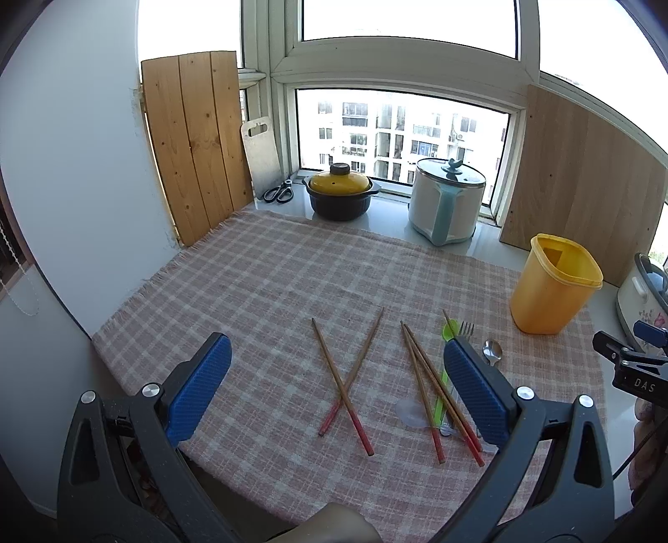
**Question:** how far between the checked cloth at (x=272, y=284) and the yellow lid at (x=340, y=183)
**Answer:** 28.1 centimetres

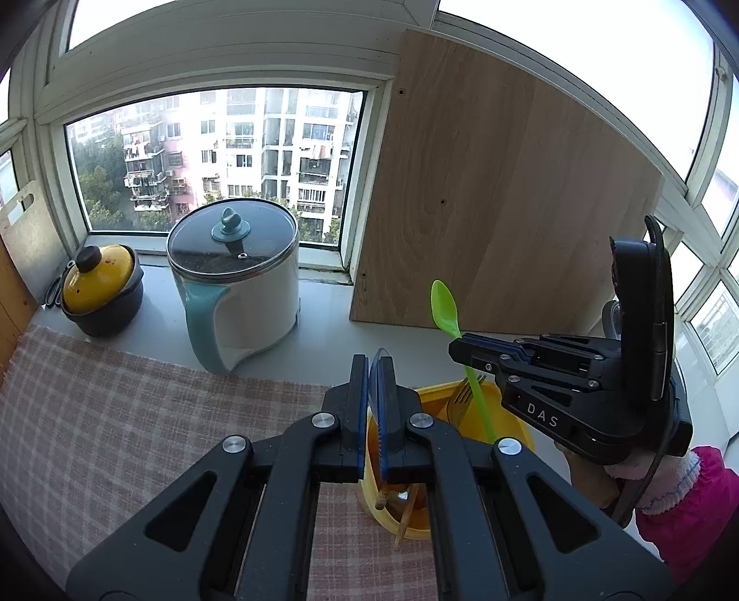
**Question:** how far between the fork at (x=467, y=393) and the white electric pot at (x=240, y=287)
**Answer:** 24.2 centimetres

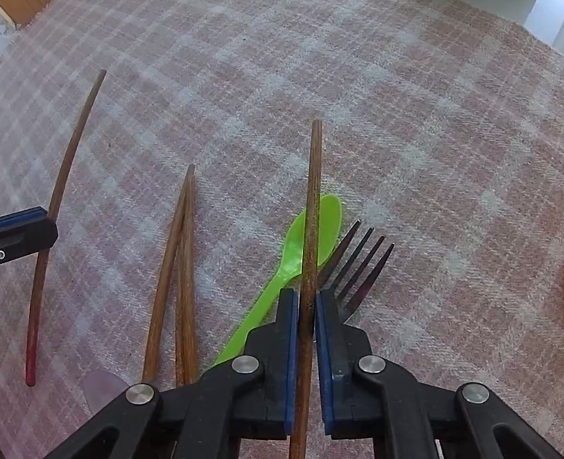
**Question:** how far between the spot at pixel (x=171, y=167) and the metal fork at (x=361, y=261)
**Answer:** 12.4 centimetres

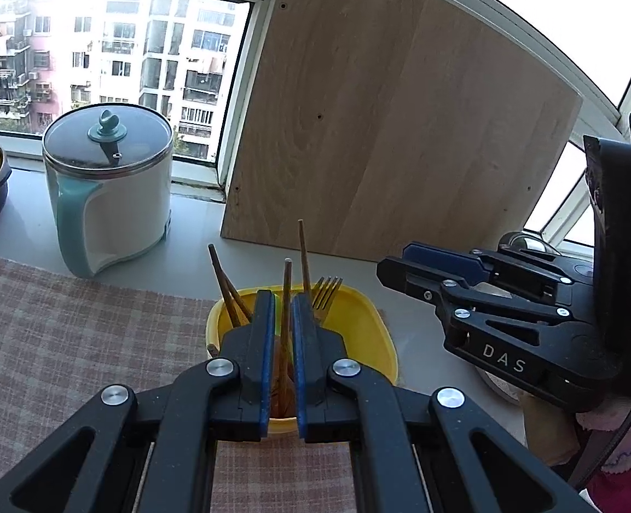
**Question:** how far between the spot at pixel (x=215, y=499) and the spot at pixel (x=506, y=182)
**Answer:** 60.4 centimetres

